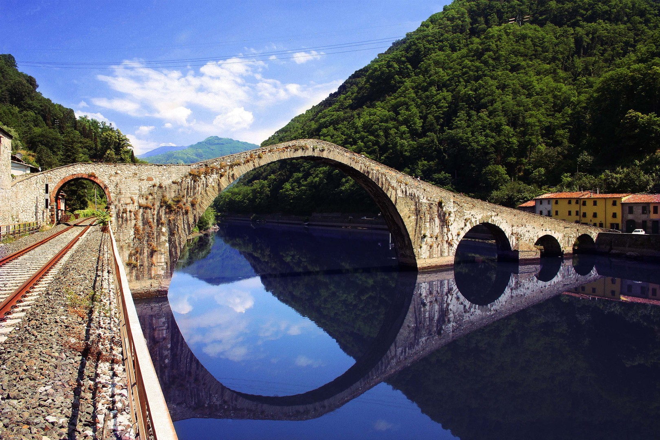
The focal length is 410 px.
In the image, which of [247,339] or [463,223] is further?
[463,223]

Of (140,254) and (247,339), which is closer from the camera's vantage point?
(247,339)

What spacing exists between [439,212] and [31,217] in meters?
18.8

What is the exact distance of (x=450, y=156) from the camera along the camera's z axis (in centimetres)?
4469

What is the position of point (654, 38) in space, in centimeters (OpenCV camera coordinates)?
(3117, -1748, 3934)

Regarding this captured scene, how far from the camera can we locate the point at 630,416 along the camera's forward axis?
7.56 m

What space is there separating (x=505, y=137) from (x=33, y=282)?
42039 millimetres

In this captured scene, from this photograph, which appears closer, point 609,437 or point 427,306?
point 609,437

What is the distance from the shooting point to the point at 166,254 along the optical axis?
14.4 metres

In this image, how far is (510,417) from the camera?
7648 mm

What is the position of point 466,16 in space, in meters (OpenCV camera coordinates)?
(19.25, -28.80, 57.84)

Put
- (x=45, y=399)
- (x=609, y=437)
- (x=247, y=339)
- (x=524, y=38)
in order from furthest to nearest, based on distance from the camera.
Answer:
(x=524, y=38)
(x=247, y=339)
(x=609, y=437)
(x=45, y=399)

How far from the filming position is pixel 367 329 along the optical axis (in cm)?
1335

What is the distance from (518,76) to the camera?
151 feet

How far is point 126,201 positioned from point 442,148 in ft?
125

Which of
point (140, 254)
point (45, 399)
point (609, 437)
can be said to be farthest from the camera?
point (140, 254)

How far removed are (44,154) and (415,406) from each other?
50067 mm

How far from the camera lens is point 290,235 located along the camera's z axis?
47219mm

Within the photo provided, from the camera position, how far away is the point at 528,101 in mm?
43250

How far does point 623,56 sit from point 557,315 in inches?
1763

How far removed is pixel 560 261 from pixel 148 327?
76.0ft

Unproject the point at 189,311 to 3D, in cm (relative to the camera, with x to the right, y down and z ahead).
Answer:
(-503, 326, 1465)

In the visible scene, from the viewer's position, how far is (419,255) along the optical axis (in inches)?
805
